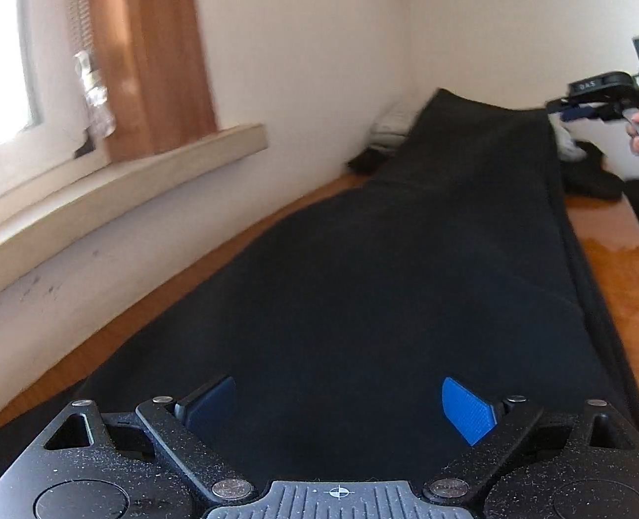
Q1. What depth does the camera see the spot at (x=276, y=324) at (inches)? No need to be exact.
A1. 9

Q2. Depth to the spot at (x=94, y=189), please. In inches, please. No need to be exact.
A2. 9

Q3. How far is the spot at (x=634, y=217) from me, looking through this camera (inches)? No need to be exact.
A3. 13

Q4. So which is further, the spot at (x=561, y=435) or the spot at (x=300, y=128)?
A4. spot at (x=300, y=128)

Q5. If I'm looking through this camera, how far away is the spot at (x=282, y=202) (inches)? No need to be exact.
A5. 18

